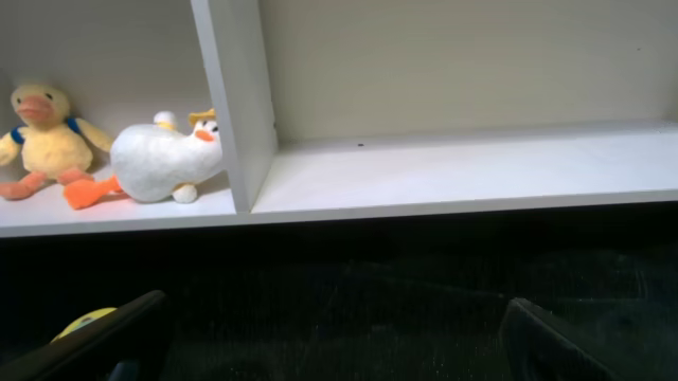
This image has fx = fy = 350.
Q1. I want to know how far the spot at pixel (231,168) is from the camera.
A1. 11.9 inches

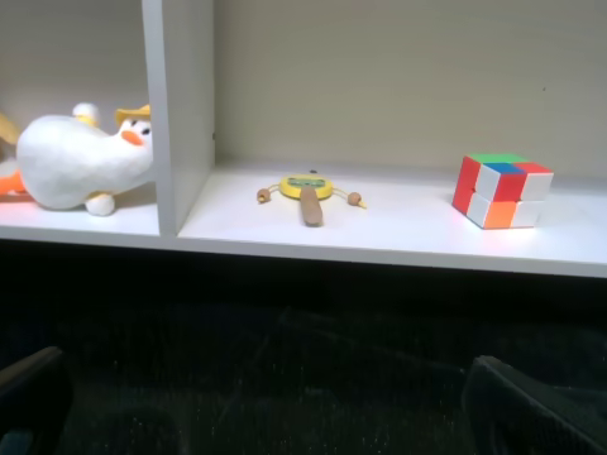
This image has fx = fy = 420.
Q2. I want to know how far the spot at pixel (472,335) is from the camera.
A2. 14.5 inches

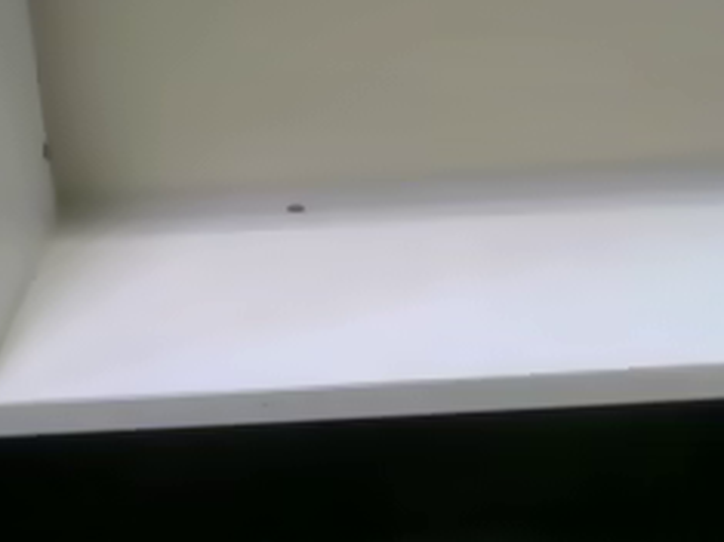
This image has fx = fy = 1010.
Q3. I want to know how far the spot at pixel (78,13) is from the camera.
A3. 17.4 inches

